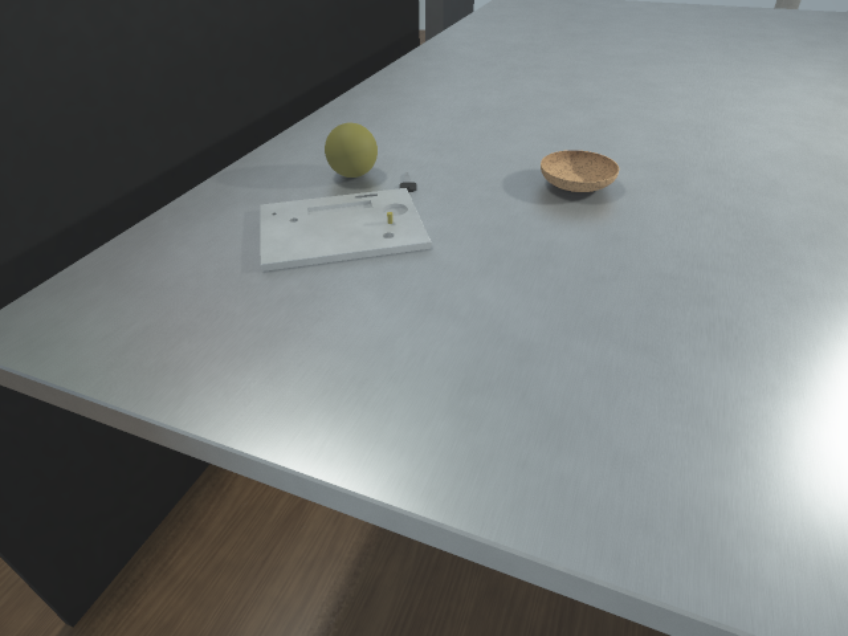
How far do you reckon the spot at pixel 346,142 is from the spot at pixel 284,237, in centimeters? approximately 16.1 cm
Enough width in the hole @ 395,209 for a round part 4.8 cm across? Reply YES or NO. NO
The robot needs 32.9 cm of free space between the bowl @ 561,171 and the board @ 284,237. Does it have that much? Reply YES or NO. NO
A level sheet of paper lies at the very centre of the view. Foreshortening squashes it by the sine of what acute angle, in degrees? approximately 39°
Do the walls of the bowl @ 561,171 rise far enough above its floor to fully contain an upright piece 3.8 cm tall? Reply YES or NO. NO
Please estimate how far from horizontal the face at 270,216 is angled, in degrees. approximately 0°
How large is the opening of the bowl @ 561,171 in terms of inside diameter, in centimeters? approximately 9.1 cm
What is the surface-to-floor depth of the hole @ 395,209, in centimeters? approximately 0.5 cm
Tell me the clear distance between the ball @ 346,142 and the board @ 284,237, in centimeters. approximately 4.0 cm
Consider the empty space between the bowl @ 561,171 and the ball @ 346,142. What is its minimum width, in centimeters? approximately 20.4 cm
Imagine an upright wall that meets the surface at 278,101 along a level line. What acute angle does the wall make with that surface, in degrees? approximately 0°
